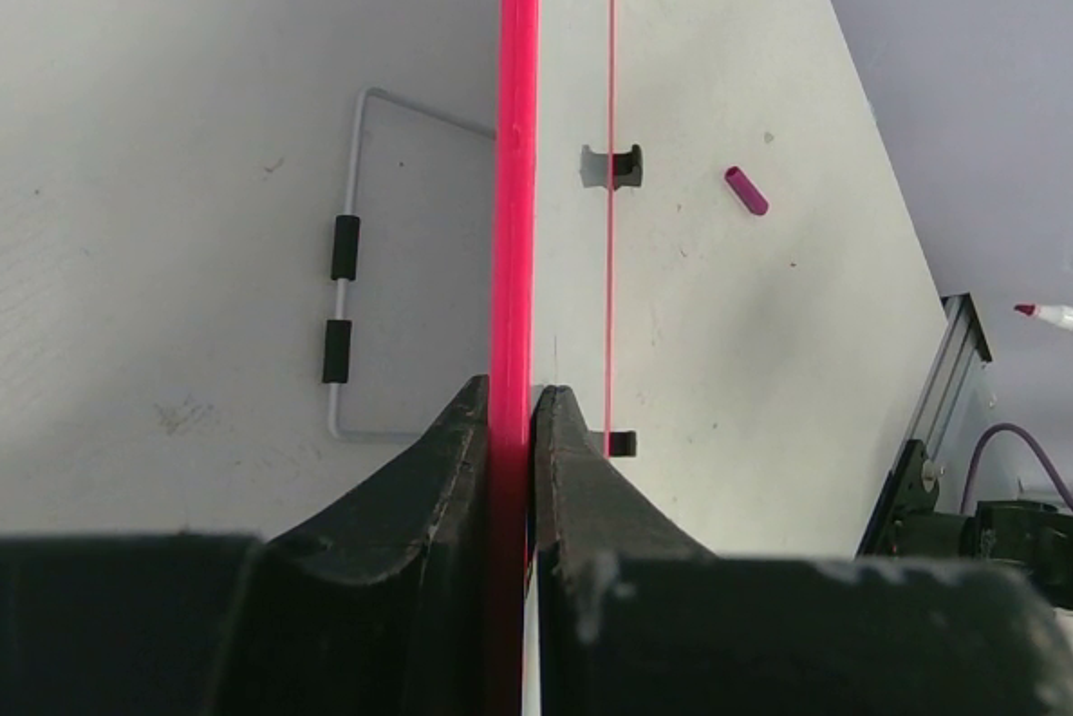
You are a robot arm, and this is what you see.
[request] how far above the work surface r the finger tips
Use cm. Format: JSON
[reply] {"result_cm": 18.3}
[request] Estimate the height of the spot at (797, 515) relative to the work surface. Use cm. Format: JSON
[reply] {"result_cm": 0.0}
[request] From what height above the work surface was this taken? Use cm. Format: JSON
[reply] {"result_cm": 29.6}
